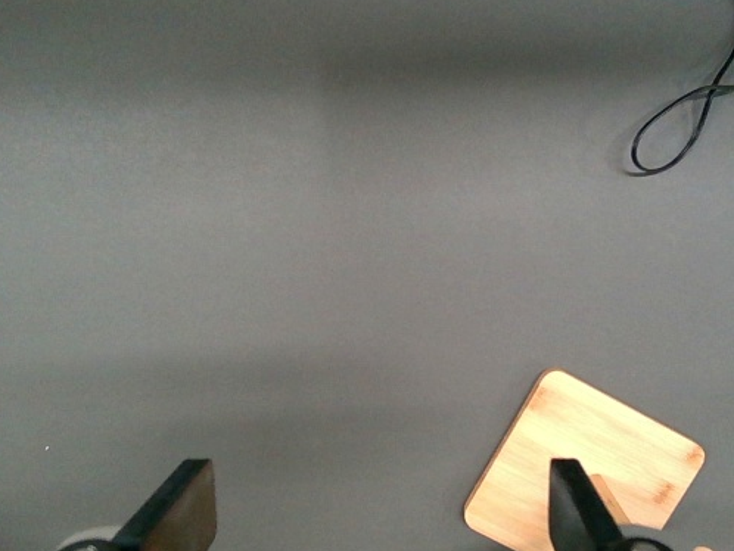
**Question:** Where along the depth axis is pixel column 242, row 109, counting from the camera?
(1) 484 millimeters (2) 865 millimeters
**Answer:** (1) 484 millimeters

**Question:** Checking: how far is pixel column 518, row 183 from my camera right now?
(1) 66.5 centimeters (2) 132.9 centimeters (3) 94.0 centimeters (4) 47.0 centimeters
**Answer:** (4) 47.0 centimeters

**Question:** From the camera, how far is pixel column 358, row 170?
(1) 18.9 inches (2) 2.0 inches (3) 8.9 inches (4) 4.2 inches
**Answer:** (1) 18.9 inches

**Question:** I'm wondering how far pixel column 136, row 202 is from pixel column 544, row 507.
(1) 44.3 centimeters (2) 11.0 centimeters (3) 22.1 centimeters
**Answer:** (1) 44.3 centimeters

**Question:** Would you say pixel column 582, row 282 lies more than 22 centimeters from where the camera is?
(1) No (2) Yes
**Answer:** (2) Yes

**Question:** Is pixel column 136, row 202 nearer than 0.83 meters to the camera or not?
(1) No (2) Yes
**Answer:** (2) Yes

